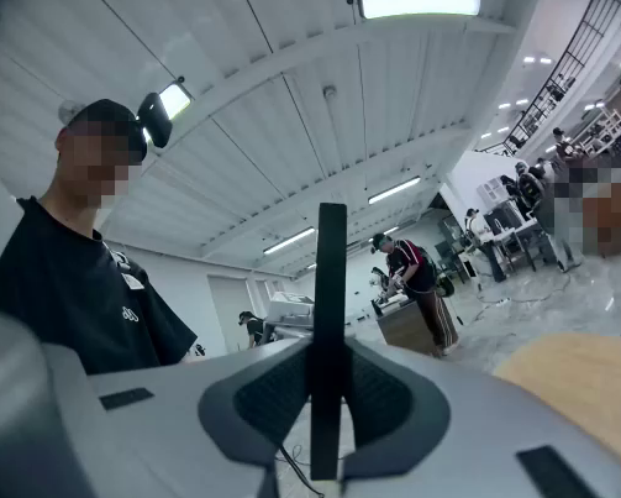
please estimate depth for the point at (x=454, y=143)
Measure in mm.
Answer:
2832
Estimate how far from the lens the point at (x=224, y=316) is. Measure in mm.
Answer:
3169
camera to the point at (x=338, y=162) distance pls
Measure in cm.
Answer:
259
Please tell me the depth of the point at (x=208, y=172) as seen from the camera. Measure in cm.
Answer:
192
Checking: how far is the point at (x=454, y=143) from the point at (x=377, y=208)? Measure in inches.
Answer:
89
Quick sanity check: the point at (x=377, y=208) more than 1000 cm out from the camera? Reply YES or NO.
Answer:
NO
